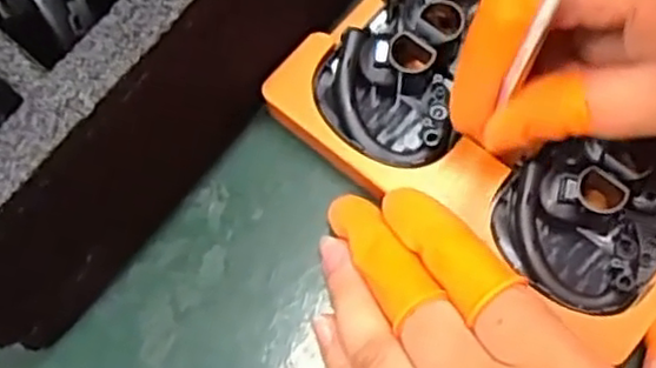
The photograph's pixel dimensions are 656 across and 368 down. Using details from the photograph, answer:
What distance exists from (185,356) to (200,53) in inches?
4.05

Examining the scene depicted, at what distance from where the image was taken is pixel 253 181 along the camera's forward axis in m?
0.288

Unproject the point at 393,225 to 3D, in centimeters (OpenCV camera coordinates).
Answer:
(2.2, 1.4, 25.4)

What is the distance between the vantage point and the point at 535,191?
261mm

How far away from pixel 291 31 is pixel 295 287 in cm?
9.5

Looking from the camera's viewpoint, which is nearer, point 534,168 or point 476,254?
point 476,254

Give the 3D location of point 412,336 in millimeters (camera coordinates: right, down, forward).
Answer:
(26, 46, 231)

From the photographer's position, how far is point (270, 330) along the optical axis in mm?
269

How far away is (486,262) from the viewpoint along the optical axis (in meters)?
0.234

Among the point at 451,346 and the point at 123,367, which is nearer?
the point at 451,346

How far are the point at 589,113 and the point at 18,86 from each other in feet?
0.546

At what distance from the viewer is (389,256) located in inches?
9.82

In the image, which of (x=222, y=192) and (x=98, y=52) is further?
(x=222, y=192)

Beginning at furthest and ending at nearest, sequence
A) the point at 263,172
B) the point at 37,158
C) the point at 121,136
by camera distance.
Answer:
1. the point at 263,172
2. the point at 121,136
3. the point at 37,158

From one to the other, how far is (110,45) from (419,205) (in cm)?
10.8

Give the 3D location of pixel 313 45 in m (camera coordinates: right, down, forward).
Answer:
(-0.005, -0.051, 0.288)

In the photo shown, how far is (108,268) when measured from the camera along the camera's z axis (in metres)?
0.268

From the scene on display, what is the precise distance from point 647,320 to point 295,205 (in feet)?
0.416

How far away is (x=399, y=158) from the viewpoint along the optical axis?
10.80 inches

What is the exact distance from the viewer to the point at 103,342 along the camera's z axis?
26.8cm

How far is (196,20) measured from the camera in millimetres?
227

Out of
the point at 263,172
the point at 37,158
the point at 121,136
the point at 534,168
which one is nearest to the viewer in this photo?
the point at 37,158
